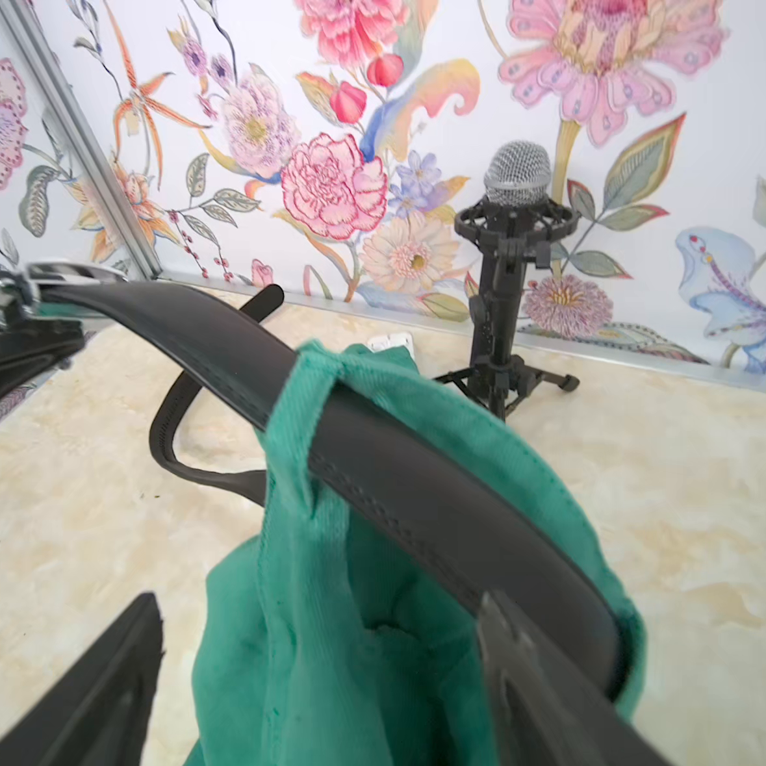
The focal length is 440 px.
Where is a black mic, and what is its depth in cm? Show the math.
Pixel: (516, 176)
Endpoints: (508, 143), (508, 413)
Apparent size = 413 - 143 = 270 px
Real size ≈ 22.7 cm
Distance = focal length · real size / apparent size = 440 · 22.7 / 270 = 37.0 cm
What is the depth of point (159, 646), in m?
0.097
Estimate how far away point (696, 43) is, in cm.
32.1
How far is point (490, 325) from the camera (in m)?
0.360
